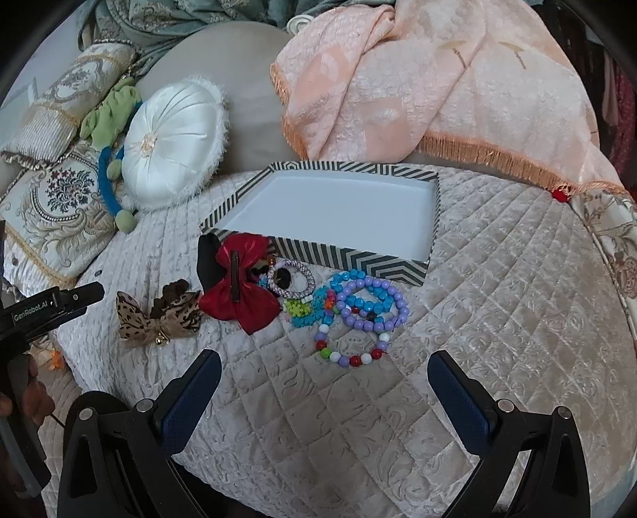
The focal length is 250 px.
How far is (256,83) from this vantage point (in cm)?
44.7

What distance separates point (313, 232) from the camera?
1.094 feet

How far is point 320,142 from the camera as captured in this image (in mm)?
472

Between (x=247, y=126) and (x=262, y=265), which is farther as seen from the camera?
(x=247, y=126)

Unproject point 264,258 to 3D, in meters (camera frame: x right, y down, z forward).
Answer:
(-0.067, -0.029, 0.288)

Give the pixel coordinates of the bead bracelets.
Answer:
[364, 309]

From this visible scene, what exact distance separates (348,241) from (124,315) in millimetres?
305

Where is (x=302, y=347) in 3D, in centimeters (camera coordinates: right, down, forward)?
(-1.7, 5.9, 22.2)

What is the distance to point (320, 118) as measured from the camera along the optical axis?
17.36 inches

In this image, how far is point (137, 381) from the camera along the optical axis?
223mm

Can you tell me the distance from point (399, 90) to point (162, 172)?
56.1 centimetres

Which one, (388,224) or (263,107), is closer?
(388,224)

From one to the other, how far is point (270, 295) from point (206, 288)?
0.08 meters

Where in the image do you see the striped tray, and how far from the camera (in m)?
(382,267), 0.249 m

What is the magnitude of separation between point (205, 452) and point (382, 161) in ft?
1.84

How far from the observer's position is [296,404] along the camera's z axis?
186 mm

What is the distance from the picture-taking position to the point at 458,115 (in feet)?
1.11

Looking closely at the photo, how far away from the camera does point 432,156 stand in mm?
429

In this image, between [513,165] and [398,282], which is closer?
[398,282]
